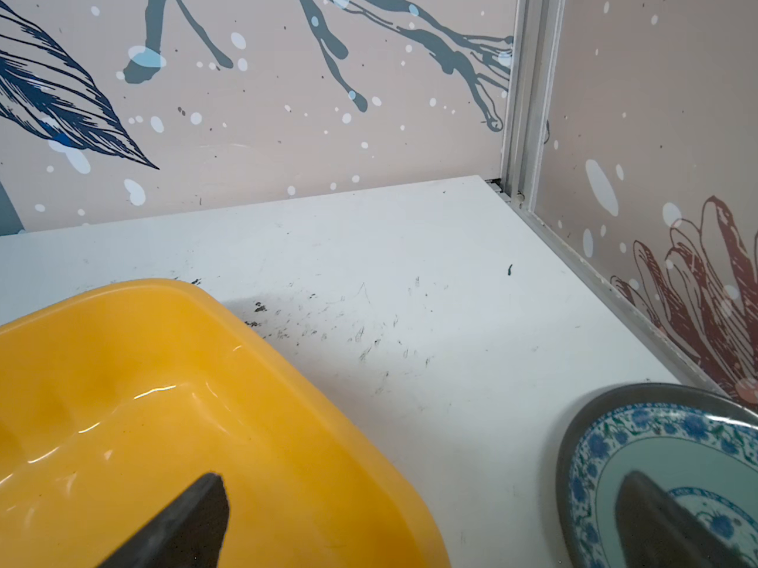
7 cm forward along the gripper axis — would that still leave it short of the yellow plastic bin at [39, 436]?

Yes

Which way is the yellow plastic bin from the fingertips, left or right, and how far? No need to be exact.

Left by 20 cm

